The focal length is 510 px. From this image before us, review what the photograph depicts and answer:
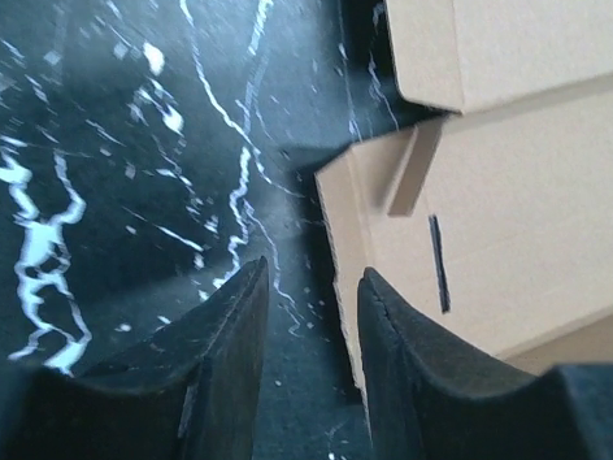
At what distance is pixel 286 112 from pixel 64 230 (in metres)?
0.091

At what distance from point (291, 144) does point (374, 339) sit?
10.8 centimetres

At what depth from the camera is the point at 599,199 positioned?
0.816ft

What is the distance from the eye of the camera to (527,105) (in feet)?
0.731

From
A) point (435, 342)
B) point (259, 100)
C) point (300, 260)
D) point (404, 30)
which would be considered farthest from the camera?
point (300, 260)

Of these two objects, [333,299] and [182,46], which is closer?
[182,46]

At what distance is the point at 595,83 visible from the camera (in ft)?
0.754

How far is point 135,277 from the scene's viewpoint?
0.195m

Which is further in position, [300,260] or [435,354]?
[300,260]

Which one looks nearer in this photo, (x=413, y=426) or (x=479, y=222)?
(x=413, y=426)

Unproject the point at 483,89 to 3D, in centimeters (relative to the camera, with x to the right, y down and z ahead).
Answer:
(6.3, -5.0, 17.7)

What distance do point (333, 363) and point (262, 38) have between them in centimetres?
14.2

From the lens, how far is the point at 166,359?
80 mm

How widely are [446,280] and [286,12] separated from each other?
13.6 cm

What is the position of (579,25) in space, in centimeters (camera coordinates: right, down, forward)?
(10.2, -7.6, 18.3)

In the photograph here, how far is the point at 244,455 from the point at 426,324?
0.161 ft

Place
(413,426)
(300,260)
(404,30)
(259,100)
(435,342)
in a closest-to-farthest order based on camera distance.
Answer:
(413,426) → (435,342) → (404,30) → (259,100) → (300,260)

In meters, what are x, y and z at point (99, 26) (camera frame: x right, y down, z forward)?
(-0.069, -0.067, 0.167)

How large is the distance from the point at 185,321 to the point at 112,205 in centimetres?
10.1

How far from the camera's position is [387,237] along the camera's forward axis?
0.723 ft

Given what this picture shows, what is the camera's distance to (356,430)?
248 millimetres

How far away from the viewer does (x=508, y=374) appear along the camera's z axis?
0.070m

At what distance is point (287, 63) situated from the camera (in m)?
0.188
